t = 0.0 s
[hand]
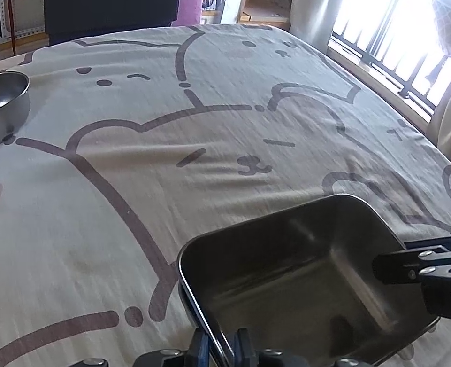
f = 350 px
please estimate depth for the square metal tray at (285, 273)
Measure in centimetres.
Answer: Depth: 22.2 cm.
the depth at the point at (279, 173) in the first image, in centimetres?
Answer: Depth: 34.0 cm.
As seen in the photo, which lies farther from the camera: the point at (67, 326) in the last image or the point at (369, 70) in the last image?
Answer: The point at (369, 70) in the last image is farther.
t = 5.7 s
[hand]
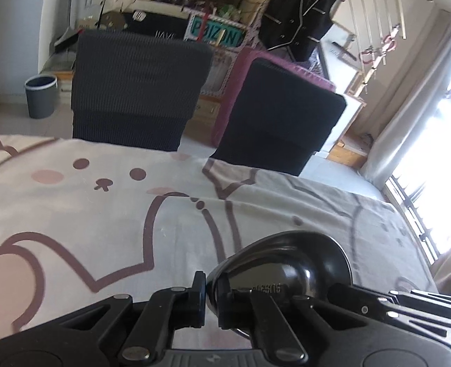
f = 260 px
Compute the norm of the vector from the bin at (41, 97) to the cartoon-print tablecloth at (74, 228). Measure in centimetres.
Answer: The distance is about 164.9 cm.
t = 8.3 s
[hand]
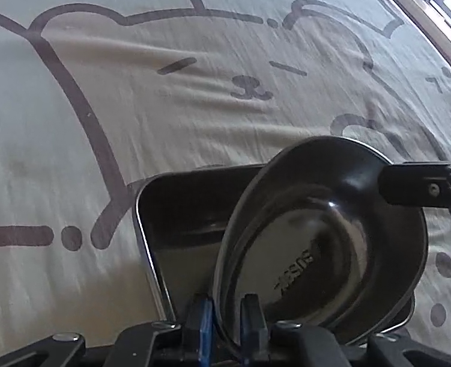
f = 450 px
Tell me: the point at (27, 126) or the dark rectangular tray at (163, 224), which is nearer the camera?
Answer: the dark rectangular tray at (163, 224)
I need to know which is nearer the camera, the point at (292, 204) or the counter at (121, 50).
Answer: Pretty sure it's the point at (292, 204).
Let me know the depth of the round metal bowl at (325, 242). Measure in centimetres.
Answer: Somewhere near 20.1 cm.
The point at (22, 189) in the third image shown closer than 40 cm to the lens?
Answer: yes
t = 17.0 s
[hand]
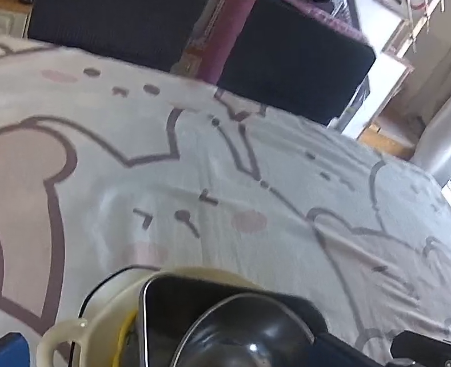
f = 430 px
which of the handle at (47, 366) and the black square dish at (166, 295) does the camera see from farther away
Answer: The black square dish, it's more distant.
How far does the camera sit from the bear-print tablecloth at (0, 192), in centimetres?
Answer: Approximately 34.7 cm.
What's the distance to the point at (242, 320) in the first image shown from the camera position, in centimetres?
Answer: Looks like 20.2 cm.
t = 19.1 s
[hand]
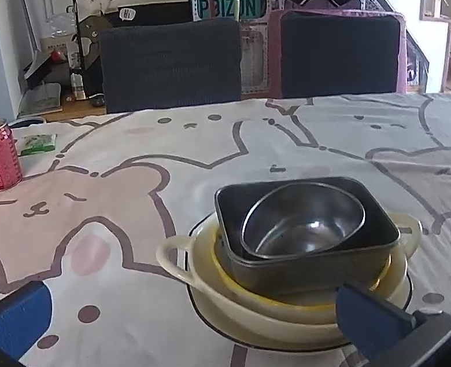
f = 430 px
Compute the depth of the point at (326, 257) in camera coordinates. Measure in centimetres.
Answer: Somewhere near 29.4 cm.
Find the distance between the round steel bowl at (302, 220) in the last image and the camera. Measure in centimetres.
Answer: Its depth is about 37.2 cm.
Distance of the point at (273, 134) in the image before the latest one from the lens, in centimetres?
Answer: It's about 65.8 cm away.
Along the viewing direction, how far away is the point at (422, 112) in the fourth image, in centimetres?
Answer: Approximately 310.1 cm.
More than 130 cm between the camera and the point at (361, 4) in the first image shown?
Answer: yes
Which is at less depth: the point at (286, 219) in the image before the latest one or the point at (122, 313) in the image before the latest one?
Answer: the point at (122, 313) in the image before the latest one
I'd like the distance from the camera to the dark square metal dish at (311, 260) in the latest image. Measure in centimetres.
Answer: Roughly 29.3 cm from the viewpoint.
